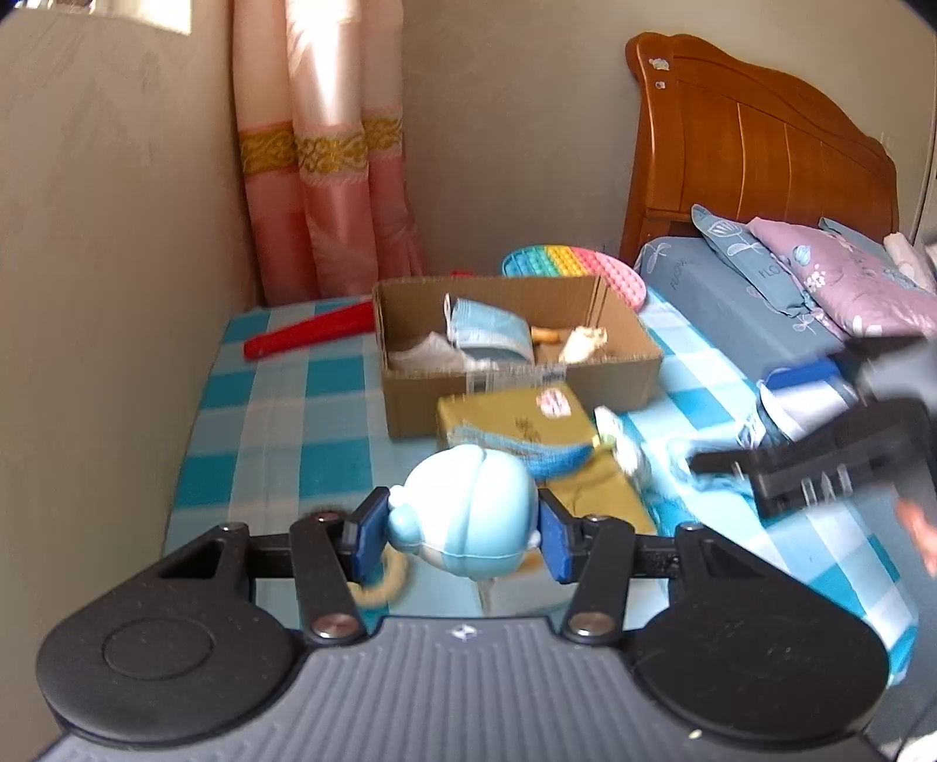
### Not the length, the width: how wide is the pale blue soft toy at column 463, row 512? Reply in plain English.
roughly 46 mm

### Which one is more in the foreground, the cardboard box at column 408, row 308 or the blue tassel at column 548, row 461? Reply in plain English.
That would be the blue tassel.

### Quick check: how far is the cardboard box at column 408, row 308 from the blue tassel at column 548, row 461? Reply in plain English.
It comes to 230 mm.

